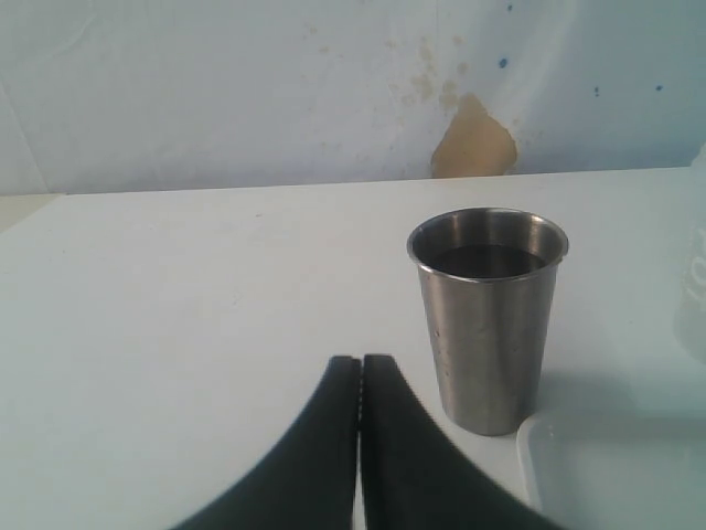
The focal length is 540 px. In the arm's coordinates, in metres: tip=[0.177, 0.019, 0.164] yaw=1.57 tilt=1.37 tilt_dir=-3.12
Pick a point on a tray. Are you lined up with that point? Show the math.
Tray: at (596, 476)
Where the gripper would land, going straight down: below the image
Offset right in the image ≈ 0.119 m
Offset up in the image ≈ 0.109 m
Image right, in the arm's axes = (cos(yaw), sin(yaw)) = (cos(1.57), sin(1.57)) = (0.001, 1.000)
Image up, in the arm's axes = (-sin(yaw), cos(yaw)) = (-1.000, 0.001)
Move = offset right × image right + offset up × image up = 0.119 × (0.001, 1.000) + 0.109 × (-1.000, 0.001) = (-0.109, 0.119) m
New position = tip + move = (0.177, 0.019) + (-0.109, 0.119) = (0.068, 0.138) m
Distance to move = √((-0.109)² + 0.119²) = 0.161 m
Lined up (within 0.02 m)? 0.161 ≥ 0.02, so no
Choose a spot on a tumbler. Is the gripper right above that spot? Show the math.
Tumbler: at (488, 320)
Where the gripper would land, going straight down: below the image
Offset right in the image ≈ 0.062 m
Offset up in the image ≈ 0.141 m
Image right, in the arm's axes = (cos(yaw), sin(yaw)) = (cos(1.57), sin(1.57)) = (0.001, 1.000)
Image up, in the arm's axes = (-sin(yaw), cos(yaw)) = (-1.000, 0.001)
Move = offset right × image right + offset up × image up = 0.062 × (0.001, 1.000) + 0.141 × (-1.000, 0.001) = (-0.141, 0.062) m
New position = tip + move = (0.177, 0.019) + (-0.141, 0.062) = (0.036, 0.081) m
Distance to move = √((-0.141)² + 0.062²) = 0.154 m
Lined up (within 0.02 m)? 0.154 ≥ 0.02, so no
